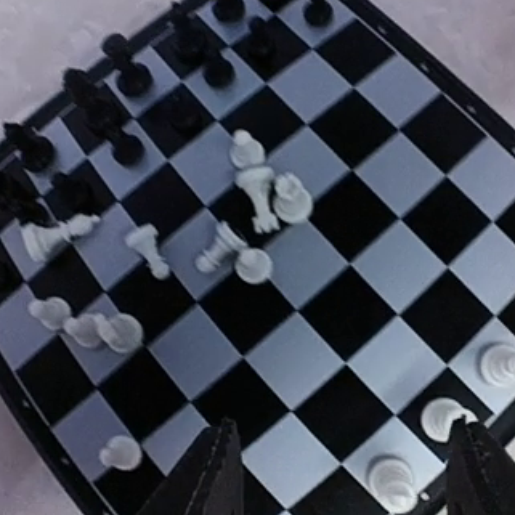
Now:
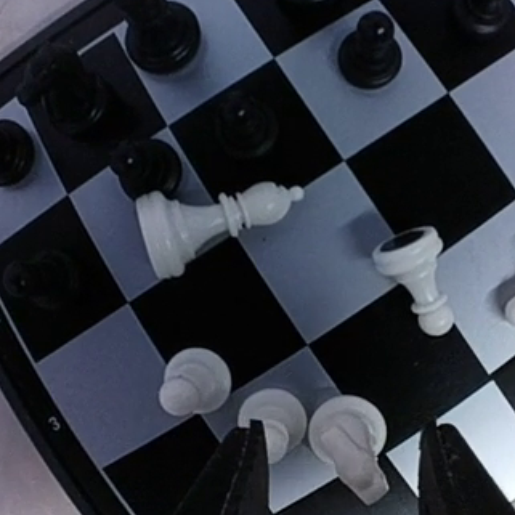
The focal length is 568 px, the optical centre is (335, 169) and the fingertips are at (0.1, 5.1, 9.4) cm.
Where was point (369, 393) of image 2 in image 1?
[134, 313]
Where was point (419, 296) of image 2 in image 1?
[148, 258]
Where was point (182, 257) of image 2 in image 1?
[42, 250]
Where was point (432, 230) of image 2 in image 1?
[150, 224]
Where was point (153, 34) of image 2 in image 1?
[28, 153]
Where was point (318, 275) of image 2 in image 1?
[109, 257]
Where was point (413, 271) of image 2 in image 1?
[140, 244]
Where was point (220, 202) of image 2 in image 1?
[59, 225]
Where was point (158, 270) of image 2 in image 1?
[35, 261]
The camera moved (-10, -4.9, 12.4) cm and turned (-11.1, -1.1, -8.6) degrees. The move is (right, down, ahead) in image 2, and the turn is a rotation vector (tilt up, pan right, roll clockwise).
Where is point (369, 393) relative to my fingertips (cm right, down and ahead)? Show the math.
Match in image 1: (134, 313)
Lens distortion: too large to triangulate
Depth by eye ≈ 12.7 cm
Right of the camera ≈ 0.8 cm
Down from the camera ≈ 5.3 cm
From the fingertips = (right, down, depth) - fingertips = (0.8, 5.3, 12.7) - (0.1, 5.1, 9.4) = (0.7, 0.2, 3.3) cm
Would the fingertips close on that exact spot? no
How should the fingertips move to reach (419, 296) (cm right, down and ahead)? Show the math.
Match in image 1: (148, 258)
Lens distortion: too large to triangulate
Depth by eye ≈ 12.4 cm
Right of the camera = (x - centre x) · depth / focal length = (419 - 335) · 12.4 / 568 = 1.8 cm
Down from the camera = (y - centre y) · depth / focal length = (296 - 169) · 12.4 / 568 = 2.8 cm
From the fingertips = (right, down, depth) - fingertips = (1.8, 2.8, 12.4) - (0.1, 5.1, 9.4) = (1.7, -2.3, 3.0) cm
Would the fingertips close on that exact spot? no
